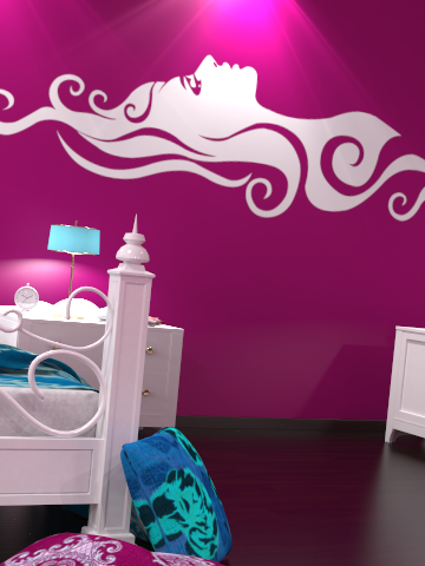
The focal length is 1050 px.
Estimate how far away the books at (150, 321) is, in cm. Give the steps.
Edges: (97, 320), (161, 321)
Actual span ≈ 29.5 cm
Span in the image = sqrt((161 - 97)^2 + (321 - 320)^2) = 64 px
Depth = focal length * actual span / span in the image = 1050 * 29.5 / 64 = 484.0 cm
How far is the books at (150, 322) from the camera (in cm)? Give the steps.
Edges: (97, 321), (160, 321)
Actual span ≈ 28.7 cm
Span in the image = 160 - 97 = 63 px
Depth = focal length * actual span / span in the image = 1050 * 28.7 / 63 = 478.3 cm
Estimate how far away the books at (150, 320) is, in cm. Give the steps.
Edges: (99, 317), (161, 322)
Actual span ≈ 28.7 cm
Span in the image = sqrt((161 - 99)^2 + (322 - 317)^2) = 62 px
Depth = focal length * actual span / span in the image = 1050 * 28.7 / 62 = 486.0 cm
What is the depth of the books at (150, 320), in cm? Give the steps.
Edges: (97, 320), (161, 320)
Actual span ≈ 29.5 cm
Span in the image = 161 - 97 = 64 px
Depth = focal length * actual span / span in the image = 1050 * 29.5 / 64 = 484.0 cm
